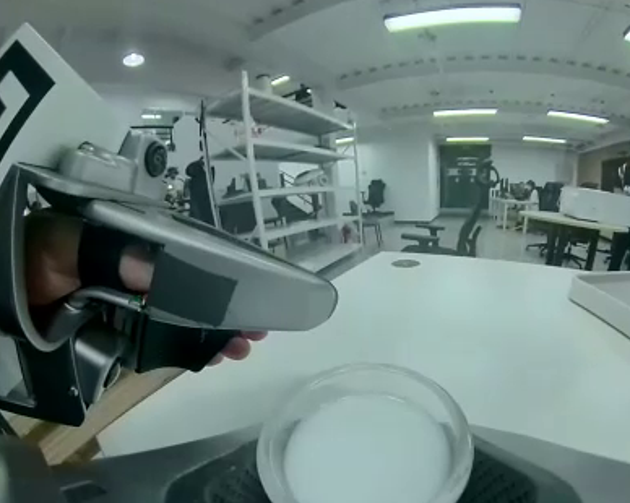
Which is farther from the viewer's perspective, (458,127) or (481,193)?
(458,127)

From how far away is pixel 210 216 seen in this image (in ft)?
8.02

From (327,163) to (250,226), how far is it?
5.097ft

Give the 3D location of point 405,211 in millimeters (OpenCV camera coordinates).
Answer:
(2323, -1114, 6242)

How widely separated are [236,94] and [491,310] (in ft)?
7.65

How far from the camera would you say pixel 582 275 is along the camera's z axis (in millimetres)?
226

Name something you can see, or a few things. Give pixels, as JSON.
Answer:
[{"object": "cup", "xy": [364, 463]}]

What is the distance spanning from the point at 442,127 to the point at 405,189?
182.5 centimetres

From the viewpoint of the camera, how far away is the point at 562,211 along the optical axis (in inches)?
60.55

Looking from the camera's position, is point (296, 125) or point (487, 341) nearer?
point (487, 341)

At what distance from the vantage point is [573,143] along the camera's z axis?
3.98m

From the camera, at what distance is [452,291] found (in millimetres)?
317

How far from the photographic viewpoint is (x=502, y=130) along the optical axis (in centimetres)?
475.1

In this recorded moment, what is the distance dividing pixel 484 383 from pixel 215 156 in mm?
2562

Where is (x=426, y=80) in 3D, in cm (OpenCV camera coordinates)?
(166.4, -295.4, 355.2)

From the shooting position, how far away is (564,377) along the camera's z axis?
0.12 metres

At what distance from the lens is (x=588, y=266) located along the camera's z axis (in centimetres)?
133.6

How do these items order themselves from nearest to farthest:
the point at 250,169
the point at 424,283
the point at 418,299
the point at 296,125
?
the point at 418,299 < the point at 424,283 < the point at 250,169 < the point at 296,125
